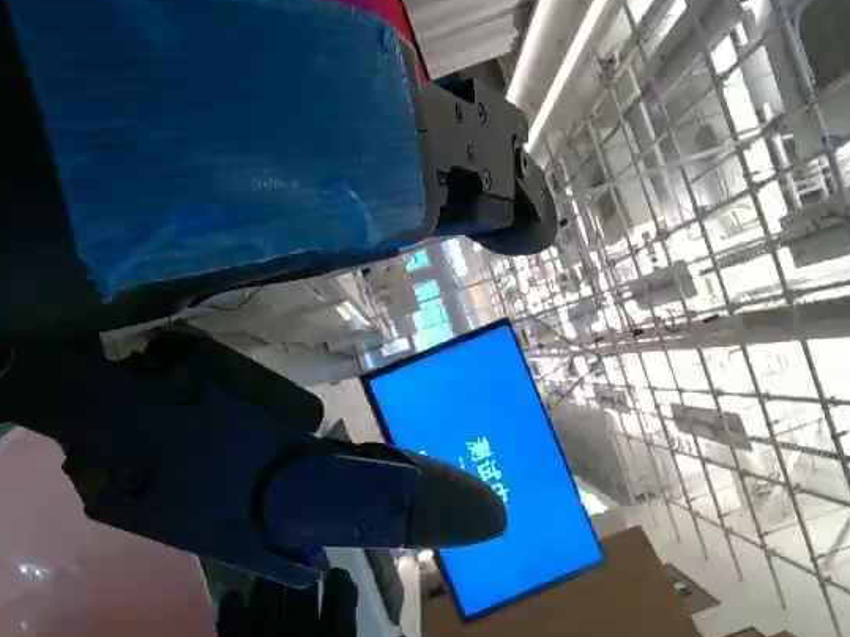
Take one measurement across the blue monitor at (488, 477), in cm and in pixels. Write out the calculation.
True size ≈ 55.4 cm
Opposite edges: (434, 348), (536, 589)
Apparent size = √((536 - 434)² + (589 - 348)²) = 262 px
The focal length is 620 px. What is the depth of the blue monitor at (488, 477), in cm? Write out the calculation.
Depth = focal length × true size / apparent size = 620 × 55.4 / 262 = 131.1 cm
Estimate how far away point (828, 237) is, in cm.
285.7
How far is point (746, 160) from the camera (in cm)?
334.6
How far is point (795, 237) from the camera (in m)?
3.06
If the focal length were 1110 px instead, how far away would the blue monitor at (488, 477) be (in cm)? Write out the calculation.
Depth = focal length × true size / apparent size = 1110 × 55.4 / 262 = 234.7 cm
